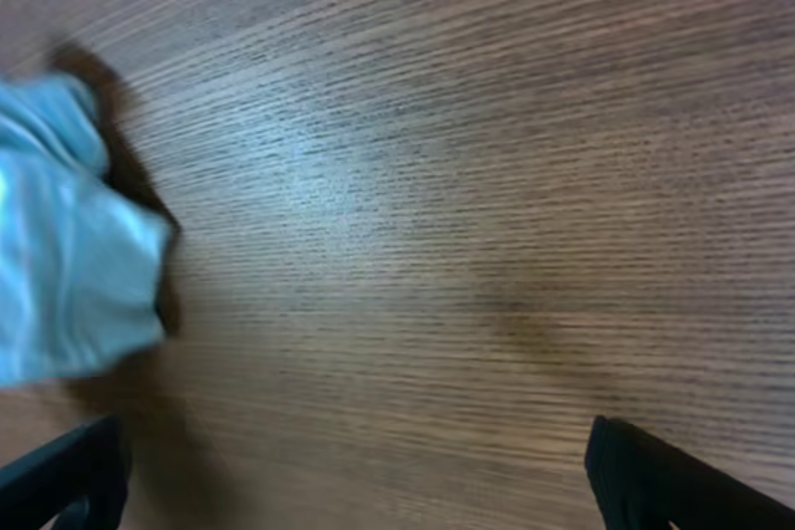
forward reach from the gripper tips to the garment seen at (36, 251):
11.0 cm
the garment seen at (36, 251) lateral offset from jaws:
Left 14.1 cm
